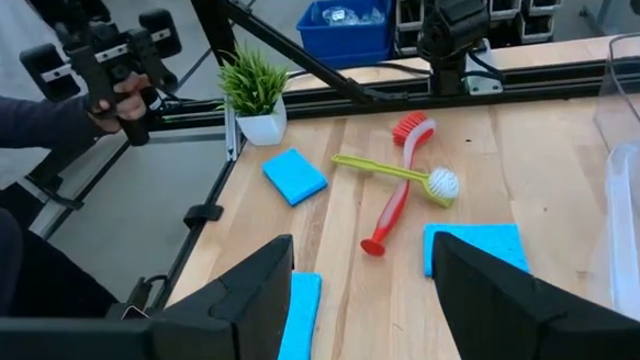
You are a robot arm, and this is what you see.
Q1. Is the surface at (x=438, y=244) less than 2 inches from the camera? (yes/no)
A1. no

Q2. From where this photo was taken, how far away is the surface at (x=422, y=135)? I need it in inches.
A2. 21.0 inches

Q3. the depth at the surface at (x=37, y=192)? I need it in inches.
A3. 83.0 inches

Q4. How far apart, point to point, are the surface at (x=141, y=303) and the surface at (x=205, y=237)? I need it in inches.
A4. 4.9 inches

